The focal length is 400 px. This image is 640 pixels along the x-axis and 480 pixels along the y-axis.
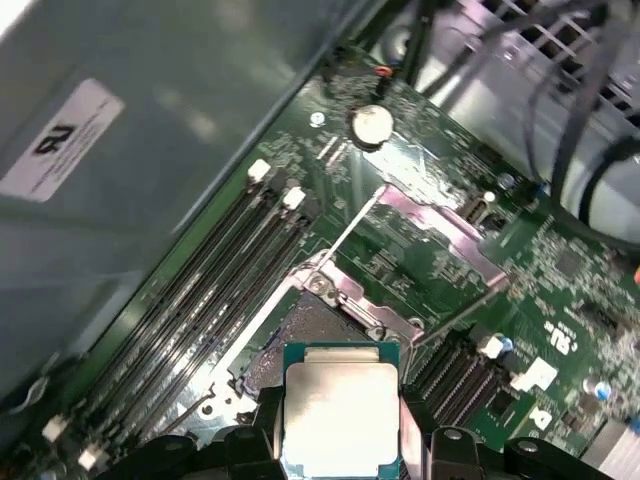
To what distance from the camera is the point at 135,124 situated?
0.344 feet

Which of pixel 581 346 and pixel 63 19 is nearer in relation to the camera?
pixel 63 19

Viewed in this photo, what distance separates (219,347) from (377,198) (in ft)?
0.35

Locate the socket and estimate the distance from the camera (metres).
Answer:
(305, 324), 0.192 metres

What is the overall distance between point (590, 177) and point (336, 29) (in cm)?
15.5

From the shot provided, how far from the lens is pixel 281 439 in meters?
0.14

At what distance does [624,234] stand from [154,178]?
0.24 m

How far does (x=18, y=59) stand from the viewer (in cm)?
6.4

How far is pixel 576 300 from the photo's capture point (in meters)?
0.20

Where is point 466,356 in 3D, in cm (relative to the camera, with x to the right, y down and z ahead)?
(7.3, 5.5, 19.3)

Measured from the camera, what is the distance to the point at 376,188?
200 millimetres

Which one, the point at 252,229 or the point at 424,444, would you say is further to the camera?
the point at 252,229

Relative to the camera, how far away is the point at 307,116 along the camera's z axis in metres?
0.20

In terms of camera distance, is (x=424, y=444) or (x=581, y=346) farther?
(x=581, y=346)

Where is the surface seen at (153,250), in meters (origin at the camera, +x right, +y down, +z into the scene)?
(-0.075, 0.003, 0.180)

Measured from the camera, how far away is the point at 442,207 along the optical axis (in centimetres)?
20.1

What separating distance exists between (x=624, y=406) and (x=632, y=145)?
0.14 m

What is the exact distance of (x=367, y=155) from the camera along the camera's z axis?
0.658 ft

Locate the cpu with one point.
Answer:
[340,410]
